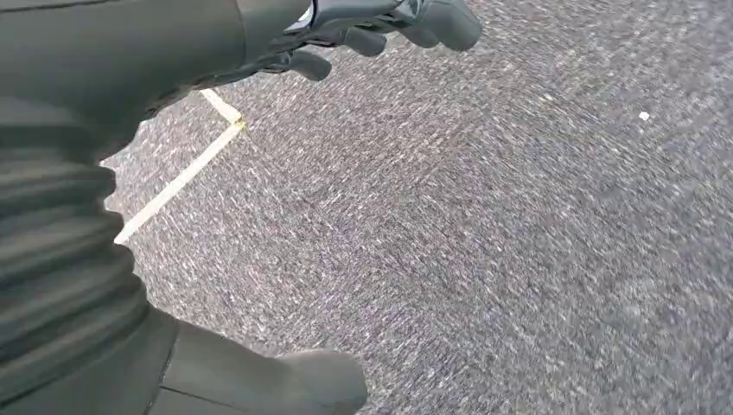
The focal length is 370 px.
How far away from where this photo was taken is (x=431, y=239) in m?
0.414

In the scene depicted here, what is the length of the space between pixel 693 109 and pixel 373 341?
1.366 feet

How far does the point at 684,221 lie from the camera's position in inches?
14.15

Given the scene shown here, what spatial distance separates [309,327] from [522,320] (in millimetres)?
229

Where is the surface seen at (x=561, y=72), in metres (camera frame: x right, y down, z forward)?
(0.219, -0.159, 0.426)

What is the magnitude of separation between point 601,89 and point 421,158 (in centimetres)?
21.4

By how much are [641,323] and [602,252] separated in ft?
0.240

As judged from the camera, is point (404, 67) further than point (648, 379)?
Yes

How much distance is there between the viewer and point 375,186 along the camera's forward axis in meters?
0.445

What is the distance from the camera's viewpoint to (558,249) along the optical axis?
1.248ft

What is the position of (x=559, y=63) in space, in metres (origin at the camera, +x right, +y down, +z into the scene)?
(0.218, -0.171, 0.429)

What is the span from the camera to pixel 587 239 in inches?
14.80

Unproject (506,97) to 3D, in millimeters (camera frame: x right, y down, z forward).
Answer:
(158, -132, 434)

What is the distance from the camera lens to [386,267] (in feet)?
1.368

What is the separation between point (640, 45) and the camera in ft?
1.351

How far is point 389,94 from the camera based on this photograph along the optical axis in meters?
0.470

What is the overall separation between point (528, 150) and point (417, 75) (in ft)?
0.543

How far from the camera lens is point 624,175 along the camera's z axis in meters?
0.383

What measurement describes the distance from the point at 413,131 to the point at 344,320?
0.236 m
